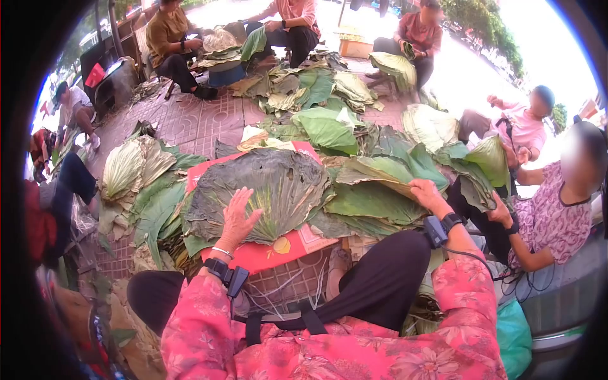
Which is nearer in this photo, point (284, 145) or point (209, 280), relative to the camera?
point (209, 280)

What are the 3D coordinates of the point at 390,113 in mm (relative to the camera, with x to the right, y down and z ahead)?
(497, -597, 1258)

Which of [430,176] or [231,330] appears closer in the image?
[231,330]

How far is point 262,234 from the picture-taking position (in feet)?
1.605

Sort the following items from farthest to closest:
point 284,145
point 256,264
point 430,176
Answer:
point 430,176 > point 284,145 > point 256,264

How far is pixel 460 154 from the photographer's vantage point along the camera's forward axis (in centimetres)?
55.7

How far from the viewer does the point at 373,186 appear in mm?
638

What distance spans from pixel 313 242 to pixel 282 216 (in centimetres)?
11.4

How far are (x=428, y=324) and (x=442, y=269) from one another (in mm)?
324

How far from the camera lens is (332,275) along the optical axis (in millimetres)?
656

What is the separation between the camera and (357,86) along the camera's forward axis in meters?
1.234

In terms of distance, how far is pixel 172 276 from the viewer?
43.0cm

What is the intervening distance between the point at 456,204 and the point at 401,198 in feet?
0.920

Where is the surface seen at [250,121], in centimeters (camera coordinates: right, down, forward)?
(-41.0, -42.8, 100.8)

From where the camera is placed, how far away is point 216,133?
3.101 ft

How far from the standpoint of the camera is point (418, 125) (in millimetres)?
1129

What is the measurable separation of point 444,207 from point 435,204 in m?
0.024

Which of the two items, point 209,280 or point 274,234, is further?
point 274,234

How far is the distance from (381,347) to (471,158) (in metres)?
0.581

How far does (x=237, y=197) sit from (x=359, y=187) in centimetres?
37.7

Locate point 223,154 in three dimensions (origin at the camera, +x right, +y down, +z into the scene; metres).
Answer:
(-0.458, -0.194, 0.806)

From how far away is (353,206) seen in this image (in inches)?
22.49

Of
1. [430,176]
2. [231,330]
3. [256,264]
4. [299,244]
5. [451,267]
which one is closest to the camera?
[231,330]
